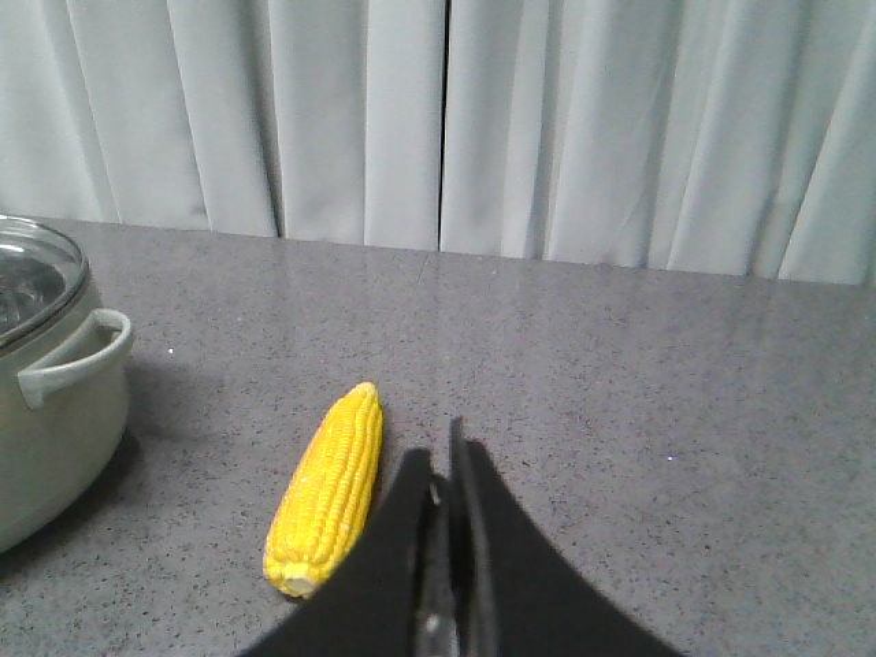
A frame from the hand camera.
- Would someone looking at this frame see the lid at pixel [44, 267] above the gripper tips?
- Yes.
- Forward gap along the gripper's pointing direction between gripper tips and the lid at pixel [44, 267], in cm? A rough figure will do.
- Approx. 34 cm.
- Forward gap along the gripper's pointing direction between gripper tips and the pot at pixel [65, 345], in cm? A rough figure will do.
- Approx. 25 cm.
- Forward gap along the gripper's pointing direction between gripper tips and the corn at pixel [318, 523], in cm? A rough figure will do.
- Approx. 21 cm.
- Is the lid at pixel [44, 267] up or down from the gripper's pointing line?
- Move down.
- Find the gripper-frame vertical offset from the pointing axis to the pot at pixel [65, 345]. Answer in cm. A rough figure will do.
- You'd move 8 cm down.
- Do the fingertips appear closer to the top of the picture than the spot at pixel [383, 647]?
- Yes.
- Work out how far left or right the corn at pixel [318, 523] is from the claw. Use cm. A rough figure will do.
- 7 cm to the left, roughly.
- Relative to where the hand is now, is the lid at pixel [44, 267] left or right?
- Left!
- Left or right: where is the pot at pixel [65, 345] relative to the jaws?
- Left, I think.
